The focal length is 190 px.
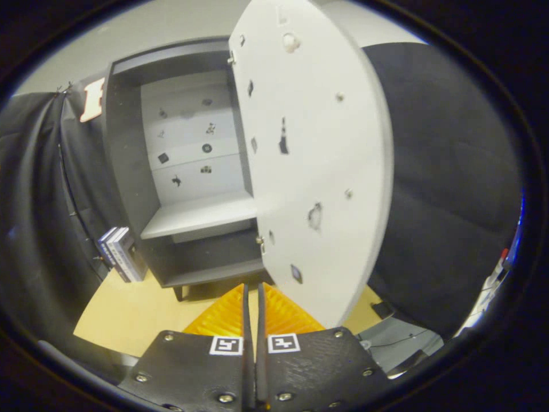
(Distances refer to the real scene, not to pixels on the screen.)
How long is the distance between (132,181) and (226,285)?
51.6 cm

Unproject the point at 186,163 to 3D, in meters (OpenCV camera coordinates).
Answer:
(-0.336, -0.194, 0.651)

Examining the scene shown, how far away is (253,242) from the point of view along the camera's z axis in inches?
27.14

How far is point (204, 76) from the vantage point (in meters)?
0.559

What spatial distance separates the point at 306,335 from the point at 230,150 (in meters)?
0.730

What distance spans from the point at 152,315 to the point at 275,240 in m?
0.536

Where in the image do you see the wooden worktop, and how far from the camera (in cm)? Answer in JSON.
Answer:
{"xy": [128, 315], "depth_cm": 40.3}

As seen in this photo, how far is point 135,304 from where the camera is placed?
46.5cm

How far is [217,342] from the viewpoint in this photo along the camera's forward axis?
5.8cm

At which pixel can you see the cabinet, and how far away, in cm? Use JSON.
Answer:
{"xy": [179, 171], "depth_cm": 65.0}

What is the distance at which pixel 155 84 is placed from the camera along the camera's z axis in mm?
493

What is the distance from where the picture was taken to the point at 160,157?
608 mm

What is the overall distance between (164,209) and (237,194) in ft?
0.931

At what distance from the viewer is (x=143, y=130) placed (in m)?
0.543

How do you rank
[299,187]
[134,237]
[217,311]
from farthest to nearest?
[134,237], [299,187], [217,311]

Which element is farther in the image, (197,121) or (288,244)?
(197,121)

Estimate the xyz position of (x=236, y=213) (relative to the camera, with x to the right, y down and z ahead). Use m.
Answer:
(-0.106, 0.023, 0.519)

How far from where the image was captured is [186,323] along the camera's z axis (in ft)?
1.384

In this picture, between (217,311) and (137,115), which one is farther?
(137,115)
